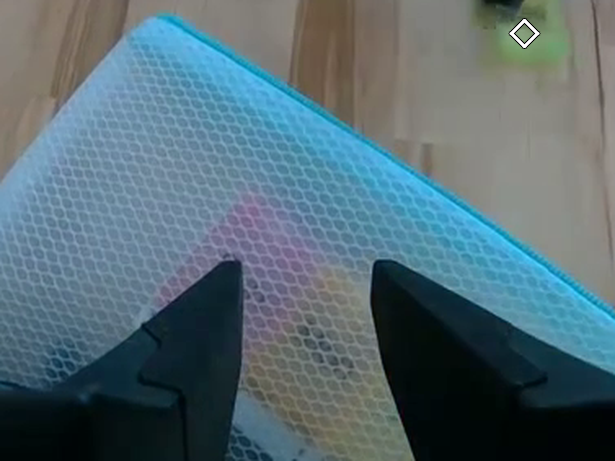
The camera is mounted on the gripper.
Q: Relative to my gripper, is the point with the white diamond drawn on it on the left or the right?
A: right
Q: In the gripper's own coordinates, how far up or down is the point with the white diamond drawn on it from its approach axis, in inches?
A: up 1.7 inches
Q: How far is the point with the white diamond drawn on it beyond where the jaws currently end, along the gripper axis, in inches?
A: 5.6 inches
